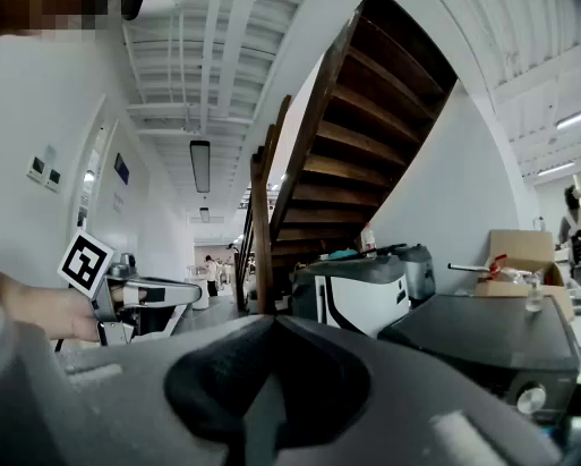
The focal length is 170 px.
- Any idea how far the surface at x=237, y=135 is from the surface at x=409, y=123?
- 1.92 m
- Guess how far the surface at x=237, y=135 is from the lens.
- 1.87 m
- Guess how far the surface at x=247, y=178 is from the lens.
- 2.90 m
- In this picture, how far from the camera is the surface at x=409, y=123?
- 1.38 m
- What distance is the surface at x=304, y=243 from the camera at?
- 2.28 m
